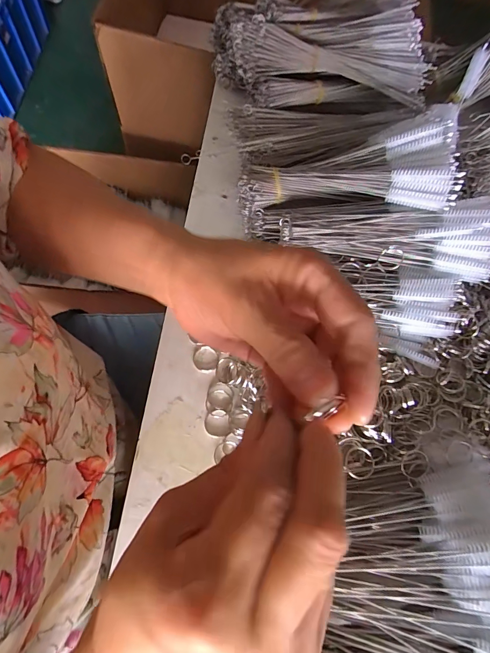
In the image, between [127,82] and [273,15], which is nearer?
[273,15]

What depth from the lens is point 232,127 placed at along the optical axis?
39.3cm

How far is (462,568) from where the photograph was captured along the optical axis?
24.3 centimetres

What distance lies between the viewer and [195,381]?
1.075 feet

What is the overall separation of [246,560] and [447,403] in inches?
11.43

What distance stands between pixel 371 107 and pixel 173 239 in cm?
37.0

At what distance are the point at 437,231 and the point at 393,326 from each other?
94mm

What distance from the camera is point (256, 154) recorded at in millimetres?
384

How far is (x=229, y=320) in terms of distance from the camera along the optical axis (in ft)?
0.529

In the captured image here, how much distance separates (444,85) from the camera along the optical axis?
0.456 m

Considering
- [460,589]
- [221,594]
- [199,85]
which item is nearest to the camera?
[221,594]

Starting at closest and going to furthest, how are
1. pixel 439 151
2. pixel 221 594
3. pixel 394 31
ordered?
pixel 221 594 < pixel 439 151 < pixel 394 31

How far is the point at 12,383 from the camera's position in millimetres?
181

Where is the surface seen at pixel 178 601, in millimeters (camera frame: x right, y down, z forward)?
(-19, 80, 102)

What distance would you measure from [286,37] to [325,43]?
48mm

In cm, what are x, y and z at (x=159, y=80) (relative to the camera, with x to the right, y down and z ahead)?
(-16.4, -47.3, 67.5)

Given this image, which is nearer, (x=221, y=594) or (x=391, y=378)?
(x=221, y=594)

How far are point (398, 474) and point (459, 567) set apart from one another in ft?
0.233

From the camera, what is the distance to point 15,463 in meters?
0.175

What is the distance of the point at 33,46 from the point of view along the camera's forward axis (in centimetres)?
132.5

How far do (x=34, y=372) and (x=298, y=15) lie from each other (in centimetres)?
47.5

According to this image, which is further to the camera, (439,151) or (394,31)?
(394,31)

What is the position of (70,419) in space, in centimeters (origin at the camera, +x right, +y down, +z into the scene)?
(-11.7, 6.2, 23.5)
